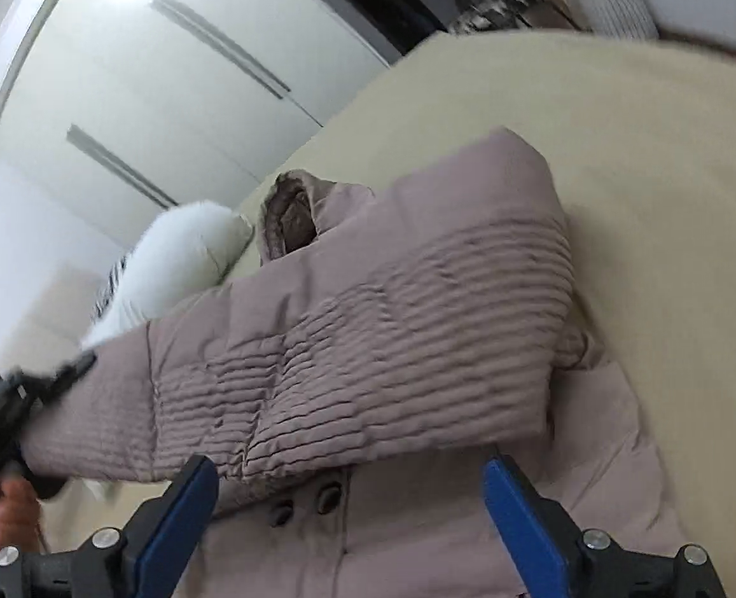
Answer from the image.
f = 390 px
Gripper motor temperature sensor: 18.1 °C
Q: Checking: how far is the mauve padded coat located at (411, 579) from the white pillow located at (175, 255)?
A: 923 mm
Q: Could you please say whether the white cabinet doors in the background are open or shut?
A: The white cabinet doors are shut.
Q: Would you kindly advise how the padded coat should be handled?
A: Please grip the fabric gently but securely and move it slowly so that it doesn't snag or bunch up.
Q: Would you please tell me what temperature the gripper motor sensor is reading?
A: 18.1 °C
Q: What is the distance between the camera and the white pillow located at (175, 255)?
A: 892 mm
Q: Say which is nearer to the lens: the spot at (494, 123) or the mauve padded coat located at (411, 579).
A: the mauve padded coat located at (411, 579)
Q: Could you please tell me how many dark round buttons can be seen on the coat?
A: Two buttons
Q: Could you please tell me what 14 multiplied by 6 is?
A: 84
